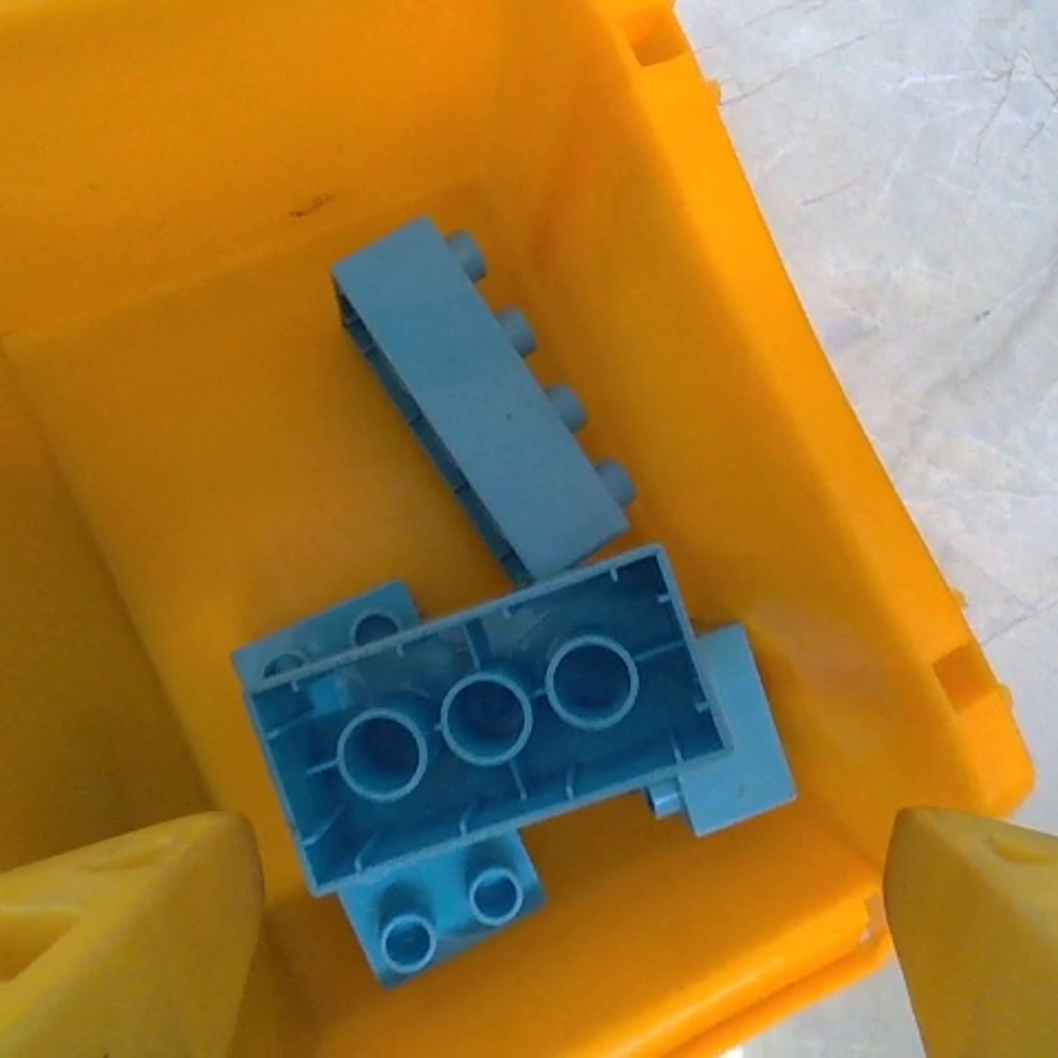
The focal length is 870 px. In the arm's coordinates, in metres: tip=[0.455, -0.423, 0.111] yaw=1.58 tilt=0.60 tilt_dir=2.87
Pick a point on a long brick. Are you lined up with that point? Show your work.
Long brick: at (479, 397)
Where the gripper would land if lowered vertically: (530, 805)
Gap right in the image ≈ -0.005 m
Gap up in the image ≈ 0.063 m
Image right, in the arm's axes = (cos(yaw), sin(yaw)) = (cos(1.58), sin(1.58)) = (-0.009, 1.000)
Image up, in the arm's axes = (-sin(yaw), cos(yaw)) = (-1.000, -0.009)
Move = gap right · image right + gap up · image up = -0.005 · (-0.009, 1.000) + 0.063 · (-1.000, -0.009) = (-0.063, -0.006) m
Goal = tip + move = (0.455, -0.423) + (-0.063, -0.006) = (0.392, -0.429) m
Distance to move = √((-0.063)² + (-0.006)²) = 0.063 m
Lined up (within 0.02 m)? 0.063 ≥ 0.02, so no
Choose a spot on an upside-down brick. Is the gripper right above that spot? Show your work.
Upside-down brick: at (490, 739)
Where the gripper would land if lowered vertically: (530, 805)
Gap right in the image ≈ -0.005 m
Gap up in the image ≈ 0.009 m
Image right, in the arm's axes = (cos(yaw), sin(yaw)) = (cos(1.58), sin(1.58)) = (-0.009, 1.000)
Image up, in the arm's axes = (-sin(yaw), cos(yaw)) = (-1.000, -0.009)
Move = gap right · image right + gap up · image up = -0.005 · (-0.009, 1.000) + 0.009 · (-1.000, -0.009) = (-0.009, -0.005) m
Goal = tip + move = (0.455, -0.423) + (-0.009, -0.005) = (0.446, -0.428) m
Distance to move = √((-0.009)² + (-0.005)²) = 0.010 m
Lined up (within 0.02 m)? 0.010 < 0.02, so yes
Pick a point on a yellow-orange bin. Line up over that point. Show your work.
Yellow-orange bin: at (799, 375)
Where the gripper would land if lowered vertically: (530, 805)
Gap right in the image ≈ 0.032 m
Gap up in the image ≈ 0.057 m
Image right, in the arm's axes = (cos(yaw), sin(yaw)) = (cos(1.58), sin(1.58)) = (-0.009, 1.000)
Image up, in the arm's axes = (-sin(yaw), cos(yaw)) = (-1.000, -0.009)
Move = gap right · image right + gap up · image up = 0.032 · (-0.009, 1.000) + 0.057 · (-1.000, -0.009) = (-0.057, 0.031) m
Goal = tip + move = (0.455, -0.423) + (-0.057, 0.031) = (0.398, -0.392) m
Distance to move = √((-0.057)² + 0.031²) = 0.065 m
Already lined up (within 0.02 m)? 0.065 ≥ 0.02, so no
